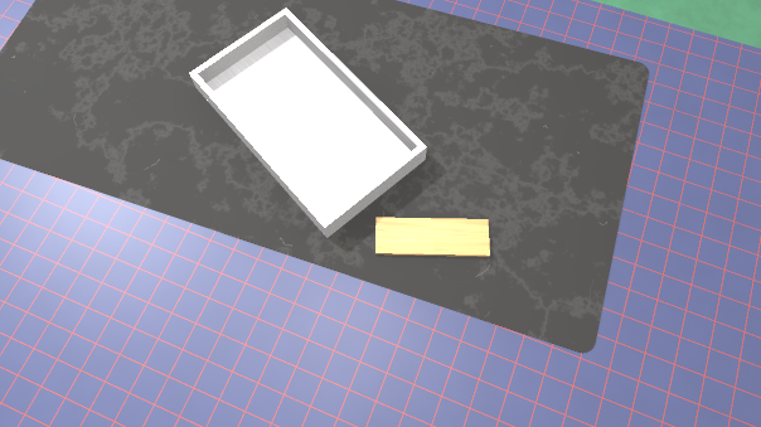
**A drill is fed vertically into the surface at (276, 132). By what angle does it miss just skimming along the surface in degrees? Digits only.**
90

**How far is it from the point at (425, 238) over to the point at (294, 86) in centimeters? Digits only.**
19.8

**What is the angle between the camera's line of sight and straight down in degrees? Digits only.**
21

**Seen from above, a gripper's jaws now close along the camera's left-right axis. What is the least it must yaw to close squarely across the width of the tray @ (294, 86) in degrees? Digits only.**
40

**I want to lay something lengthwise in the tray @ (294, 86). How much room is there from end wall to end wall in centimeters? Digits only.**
19.5

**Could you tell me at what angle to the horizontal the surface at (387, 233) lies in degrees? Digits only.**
0

